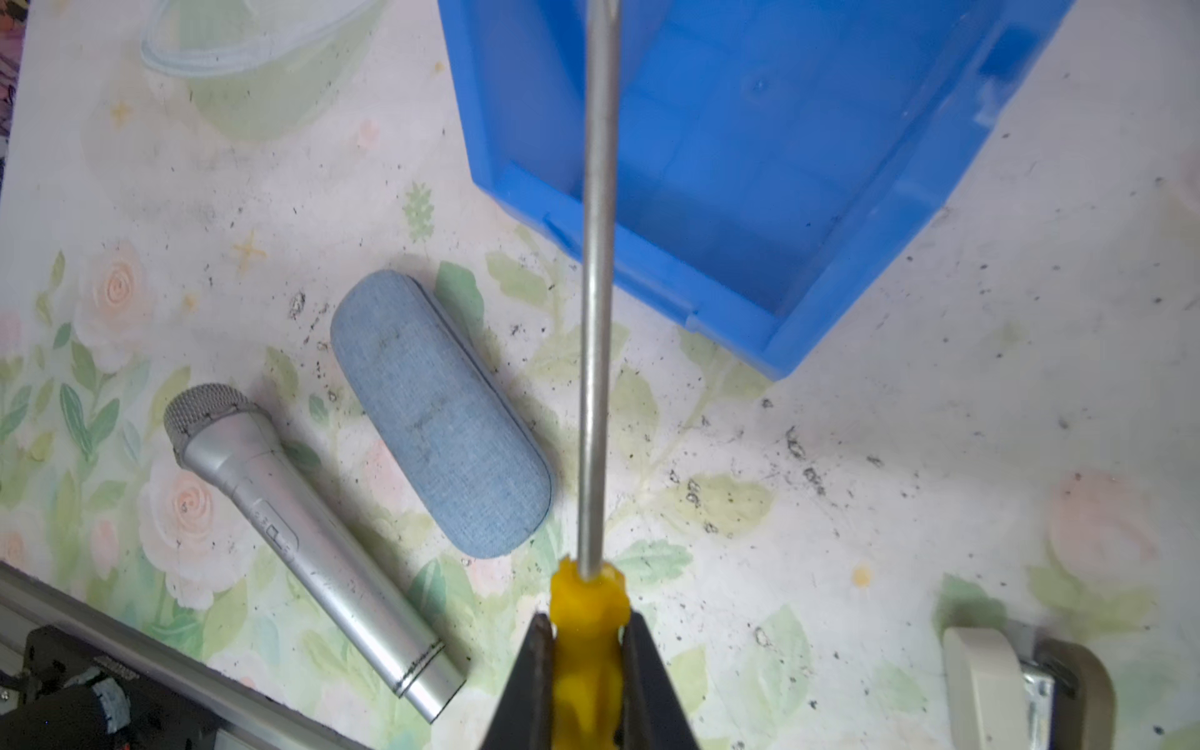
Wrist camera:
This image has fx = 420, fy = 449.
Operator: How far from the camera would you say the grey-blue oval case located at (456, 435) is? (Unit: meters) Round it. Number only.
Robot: 0.21
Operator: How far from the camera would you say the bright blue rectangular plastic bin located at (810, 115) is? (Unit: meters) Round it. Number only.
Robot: 0.19
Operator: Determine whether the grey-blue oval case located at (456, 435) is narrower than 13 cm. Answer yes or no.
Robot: Yes
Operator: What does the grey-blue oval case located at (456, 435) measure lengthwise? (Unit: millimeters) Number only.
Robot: 156
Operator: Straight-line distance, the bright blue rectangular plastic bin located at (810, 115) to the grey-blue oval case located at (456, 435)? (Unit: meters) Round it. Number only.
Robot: 0.22
